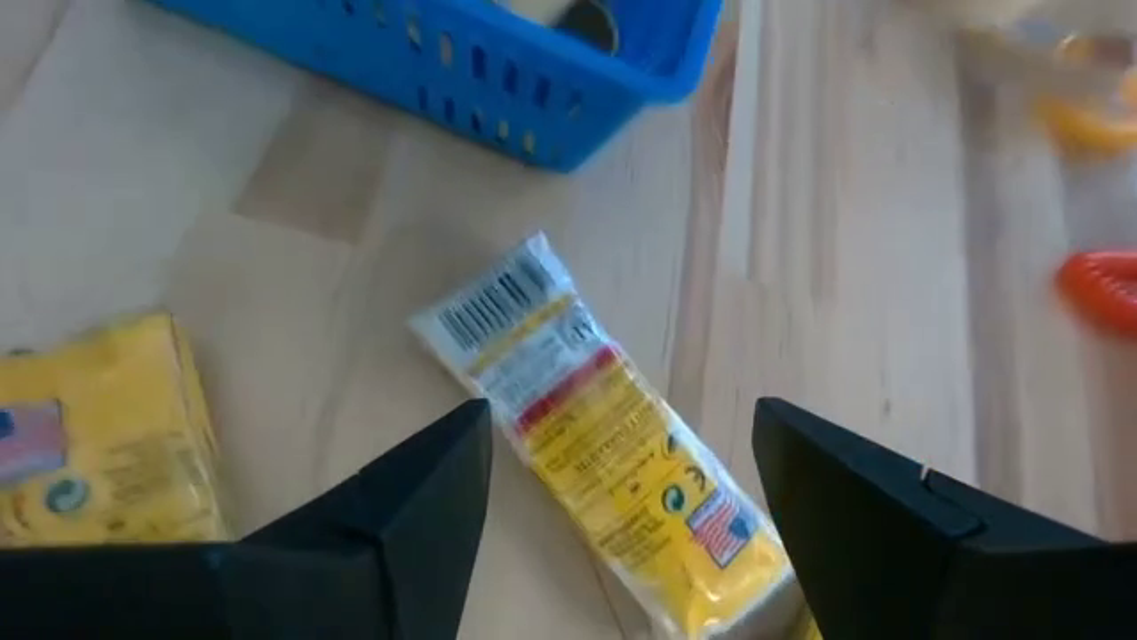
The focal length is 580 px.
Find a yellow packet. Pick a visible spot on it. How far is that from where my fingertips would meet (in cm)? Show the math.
Where the fingertips would meet: pixel (635, 417), depth ≈ 10.9 cm
Yellow packet: pixel (672, 525), depth ≈ 12.3 cm
Forward = object depth - fingertip depth = 12.3 - 10.9 = 1.4 cm
Right of the fingertips ≈ 0.9 cm
Down from the fingertips ≈ 2.6 cm
Distance = √(forward² + right² + down²) = √(1.4² + 0.9² + 2.6²) = 3.1 cm
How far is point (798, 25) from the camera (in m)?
0.196
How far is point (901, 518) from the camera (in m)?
0.066
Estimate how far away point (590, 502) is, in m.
0.123
